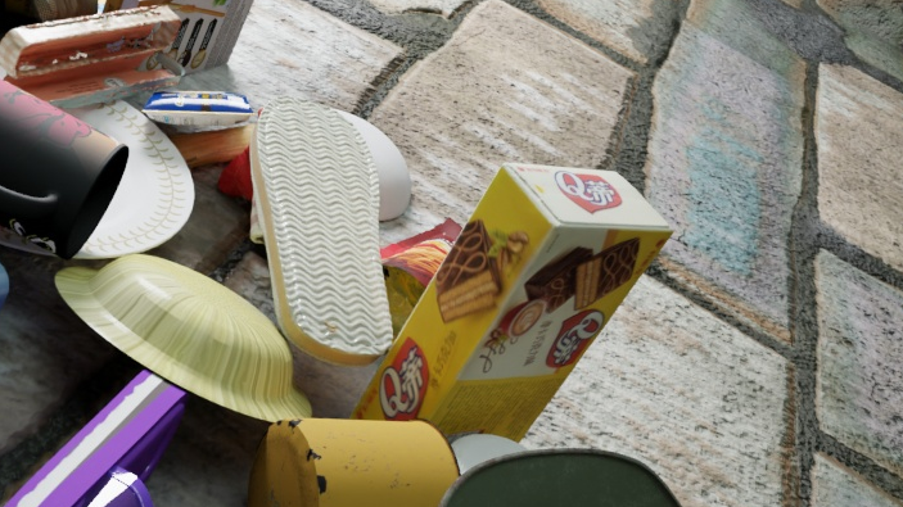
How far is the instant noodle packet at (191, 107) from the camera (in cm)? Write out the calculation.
Opposite edges: (142, 109), (253, 109)
Physical size across the view ≈ 9.2 cm
Size in the image = 253 - 142 = 111 px
Focal length ≈ 1180 px
Distance = focal length · physical size / size in the image = 1180 · 9.2 / 111 = 97.8 cm
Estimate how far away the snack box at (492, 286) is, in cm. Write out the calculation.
Opposite edges: (605, 171), (441, 433)
Physical size across the view ≈ 20.2 cm
Size in the image = √((605 - 441)² + (433 - 171)²) = 309 px
Distance = focal length · physical size / size in the image = 1180 · 20.2 / 309 = 77.1 cm
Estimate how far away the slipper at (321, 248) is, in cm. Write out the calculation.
Opposite edges: (307, 101), (331, 363)
Physical size across the view ≈ 19.0 cm
Size in the image = √((331 - 307)² + (363 - 101)²) = 263 px
Distance = focal length · physical size / size in the image = 1180 · 19.0 / 263 = 85.2 cm
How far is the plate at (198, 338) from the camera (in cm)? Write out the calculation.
Opposite edges: (56, 273), (312, 415)
Physical size across the view ≈ 18.6 cm
Size in the image = √((312 - 56)² + (415 - 273)²) = 293 px
Distance = focal length · physical size / size in the image = 1180 · 18.6 / 293 = 74.9 cm
